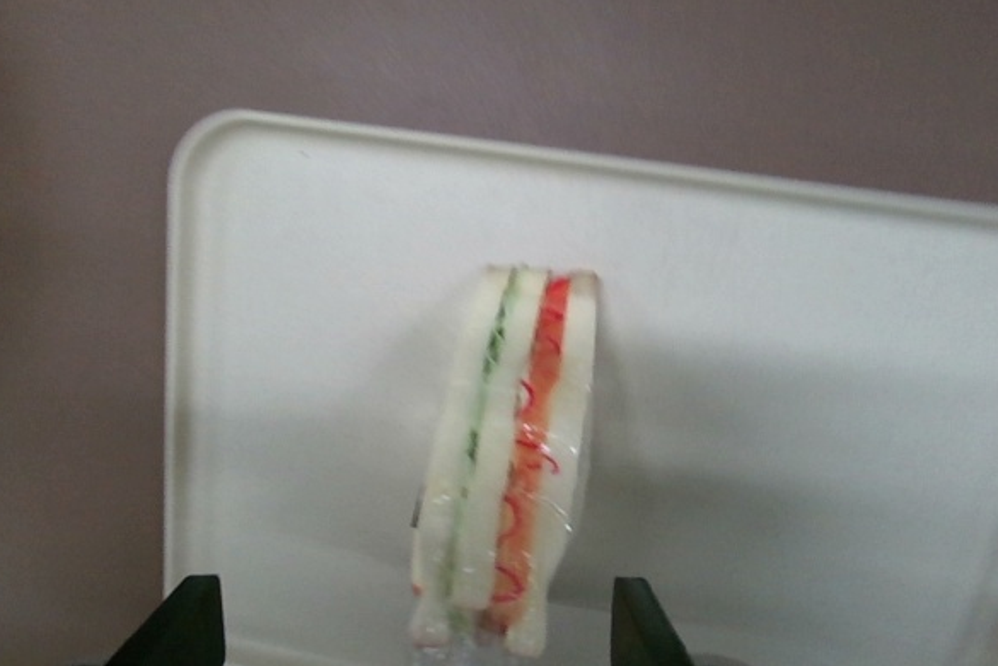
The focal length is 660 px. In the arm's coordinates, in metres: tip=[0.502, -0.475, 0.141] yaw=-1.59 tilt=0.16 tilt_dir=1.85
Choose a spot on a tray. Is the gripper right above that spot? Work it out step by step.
Tray: at (299, 296)
Spot straight below the gripper: (457, 503)
Error right in the picture ≈ -0.083 m
Error up in the picture ≈ 0.058 m
Picture right, in the arm's axes = (cos(yaw), sin(yaw)) = (cos(-1.59), sin(-1.59)) = (-0.019, -1.000)
Picture up, in the arm's axes = (-sin(yaw), cos(yaw)) = (1.000, -0.019)
Move = error right · picture right + error up · picture up = -0.083 · (-0.019, -1.000) + 0.058 · (1.000, -0.019) = (0.060, 0.082) m
New position = tip + move = (0.502, -0.475) + (0.060, 0.082) = (0.562, -0.393) m
Distance to move = √(0.060² + 0.082²) = 0.102 m
Lined up (within 0.02 m)? 0.102 ≥ 0.02, so no
